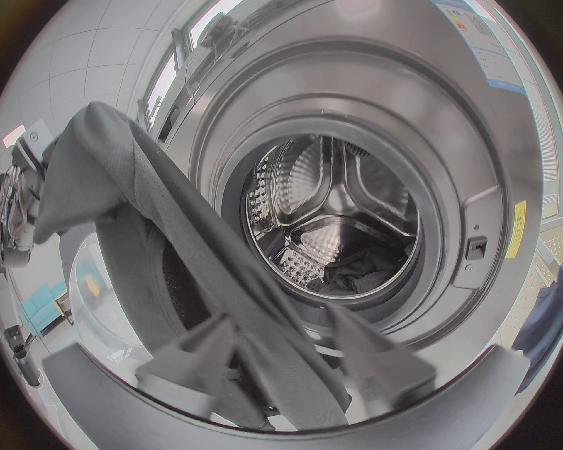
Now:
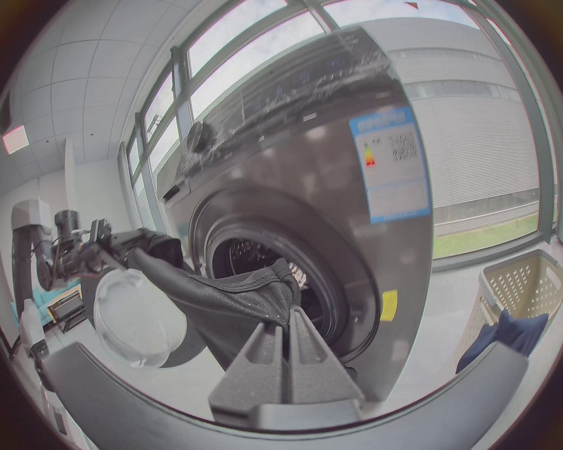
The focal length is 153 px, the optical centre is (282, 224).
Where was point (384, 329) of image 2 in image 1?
[500, 276]
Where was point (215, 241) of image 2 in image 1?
[229, 164]
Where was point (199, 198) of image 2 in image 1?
[208, 104]
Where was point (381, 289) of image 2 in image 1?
[510, 197]
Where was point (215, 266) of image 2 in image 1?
[226, 218]
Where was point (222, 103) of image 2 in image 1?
out of view
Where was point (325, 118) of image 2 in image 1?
out of view
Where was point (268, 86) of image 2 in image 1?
out of view
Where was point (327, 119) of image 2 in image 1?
out of view
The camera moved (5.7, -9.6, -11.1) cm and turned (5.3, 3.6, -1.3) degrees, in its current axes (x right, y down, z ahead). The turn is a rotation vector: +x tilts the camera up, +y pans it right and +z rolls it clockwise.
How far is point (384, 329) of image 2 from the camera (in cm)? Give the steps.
Match in image 1: (500, 276)
Lens distortion: too large to triangulate
Estimated depth ≈ 17.3 cm
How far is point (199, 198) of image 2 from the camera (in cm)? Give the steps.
Match in image 1: (208, 104)
Lens distortion: too large to triangulate
Estimated depth ≈ 27.8 cm
